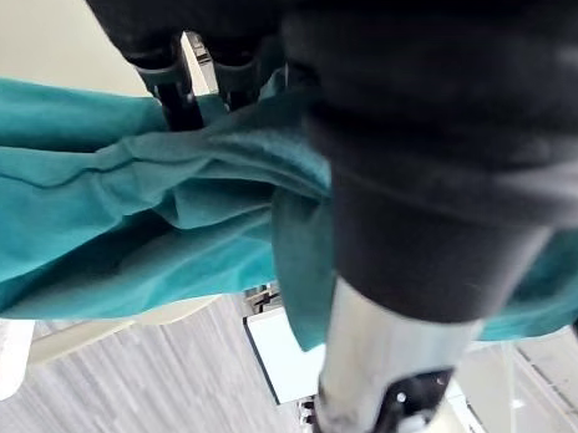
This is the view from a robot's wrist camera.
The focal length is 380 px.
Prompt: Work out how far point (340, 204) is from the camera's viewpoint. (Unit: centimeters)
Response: 7.1 centimeters

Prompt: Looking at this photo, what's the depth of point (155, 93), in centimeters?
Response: 11.4 centimeters

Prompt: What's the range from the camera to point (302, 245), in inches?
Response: 3.7 inches

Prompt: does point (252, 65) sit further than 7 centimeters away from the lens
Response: yes

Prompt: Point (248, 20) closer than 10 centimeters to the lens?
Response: yes

